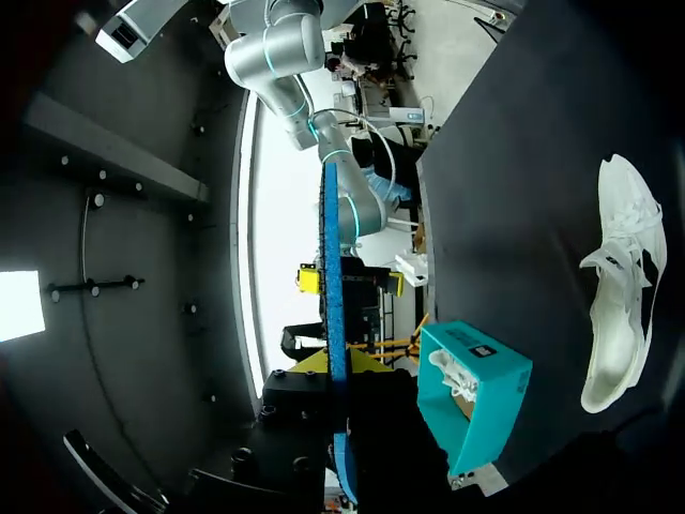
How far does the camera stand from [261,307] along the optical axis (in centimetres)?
324.4

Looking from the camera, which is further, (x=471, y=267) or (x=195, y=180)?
(x=195, y=180)

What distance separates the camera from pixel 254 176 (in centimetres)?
321.2

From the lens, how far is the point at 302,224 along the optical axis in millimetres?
3181

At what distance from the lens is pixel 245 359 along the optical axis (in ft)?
9.124

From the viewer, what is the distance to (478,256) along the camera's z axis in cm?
52.7

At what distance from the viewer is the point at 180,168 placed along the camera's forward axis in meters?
2.390

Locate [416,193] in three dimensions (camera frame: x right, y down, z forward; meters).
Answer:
(0.682, -0.616, 1.872)

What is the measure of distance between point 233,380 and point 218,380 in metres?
0.275

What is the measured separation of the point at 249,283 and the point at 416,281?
2.374 metres

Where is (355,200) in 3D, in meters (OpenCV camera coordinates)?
(0.035, -0.140, 0.501)

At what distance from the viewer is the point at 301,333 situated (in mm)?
2325

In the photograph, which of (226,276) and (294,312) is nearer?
(226,276)

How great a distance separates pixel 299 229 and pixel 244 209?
85.4cm

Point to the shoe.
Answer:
(621,289)

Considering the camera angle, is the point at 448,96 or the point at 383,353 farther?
the point at 383,353

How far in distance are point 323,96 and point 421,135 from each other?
191.5 cm

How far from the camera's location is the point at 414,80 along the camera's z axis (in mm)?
2314
